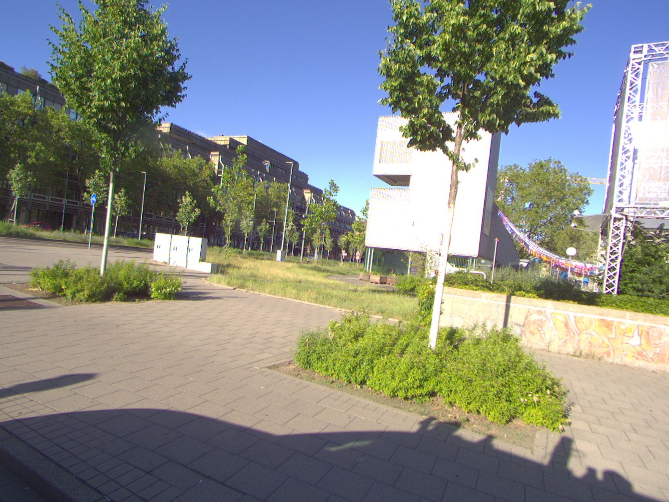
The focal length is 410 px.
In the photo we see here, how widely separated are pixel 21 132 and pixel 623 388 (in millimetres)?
63155

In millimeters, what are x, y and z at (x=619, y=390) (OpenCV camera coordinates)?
(3871, 1828, 5648)

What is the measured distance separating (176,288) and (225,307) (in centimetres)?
112

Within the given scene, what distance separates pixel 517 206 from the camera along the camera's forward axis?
7141 centimetres

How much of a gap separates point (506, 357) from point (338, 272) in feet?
104

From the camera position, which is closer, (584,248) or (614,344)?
(614,344)

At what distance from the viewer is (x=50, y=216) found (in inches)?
2735

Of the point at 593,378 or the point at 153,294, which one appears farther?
the point at 153,294

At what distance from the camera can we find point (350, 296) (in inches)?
469

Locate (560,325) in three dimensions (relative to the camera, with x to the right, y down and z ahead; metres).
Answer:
(4.30, 1.36, 7.89)

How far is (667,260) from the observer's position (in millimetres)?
13769

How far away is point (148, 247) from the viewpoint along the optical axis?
37768 millimetres

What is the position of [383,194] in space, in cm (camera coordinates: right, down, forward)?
(419, -462, 3554)

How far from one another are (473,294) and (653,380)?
3212mm

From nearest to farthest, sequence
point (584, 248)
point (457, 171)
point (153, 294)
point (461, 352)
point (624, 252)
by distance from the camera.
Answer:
point (457, 171) → point (461, 352) → point (153, 294) → point (624, 252) → point (584, 248)

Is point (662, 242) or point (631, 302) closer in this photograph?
point (631, 302)

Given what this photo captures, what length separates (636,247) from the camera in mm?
14518

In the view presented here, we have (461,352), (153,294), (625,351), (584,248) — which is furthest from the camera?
(584,248)

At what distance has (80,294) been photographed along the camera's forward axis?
7413 millimetres

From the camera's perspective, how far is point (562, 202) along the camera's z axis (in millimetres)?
63299

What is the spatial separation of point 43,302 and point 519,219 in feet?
238

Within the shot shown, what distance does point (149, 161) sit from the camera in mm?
9066

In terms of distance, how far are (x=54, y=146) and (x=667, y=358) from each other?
62.4 meters
